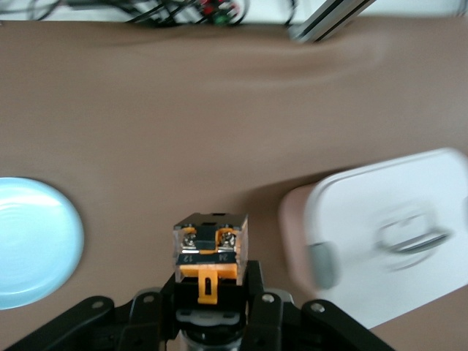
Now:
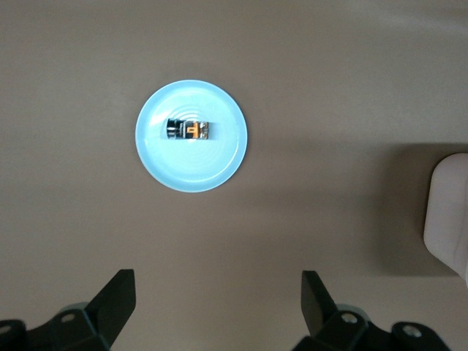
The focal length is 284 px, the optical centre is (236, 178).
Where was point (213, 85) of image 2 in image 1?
[29, 179]
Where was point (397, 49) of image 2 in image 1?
[215, 107]
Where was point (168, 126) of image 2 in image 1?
out of view
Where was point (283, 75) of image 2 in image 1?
[108, 153]
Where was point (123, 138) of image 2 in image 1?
out of view
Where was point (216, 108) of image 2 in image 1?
[36, 204]
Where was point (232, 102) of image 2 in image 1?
[53, 193]
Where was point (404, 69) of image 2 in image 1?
[227, 123]
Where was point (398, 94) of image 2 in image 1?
[229, 146]
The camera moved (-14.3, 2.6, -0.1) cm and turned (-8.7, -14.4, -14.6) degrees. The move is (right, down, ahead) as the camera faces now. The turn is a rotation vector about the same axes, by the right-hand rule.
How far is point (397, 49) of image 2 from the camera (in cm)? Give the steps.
Same point in image 1: (215, 107)
Lens distortion: small
With the camera's turn undone = (215, 107) rotated by (8.7, 14.4, 14.6) degrees = (313, 63)
Parallax in x = 313 - 397 = -84 px
Pixels from centre = 313 - 236 = 77 px
Depth = (focal length × move right - pixels from centre × move ahead) / parallax = (284 × (-14.3) - 77 × (-0.1)) / (-84) = (-4061.2 - (-7.7)) / (-84) = -4053.5 / (-84) = 48.3 cm
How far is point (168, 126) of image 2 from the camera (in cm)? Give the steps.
Same point in image 1: out of view, so can't triangulate
Estimated depth ≈ 45.5 cm
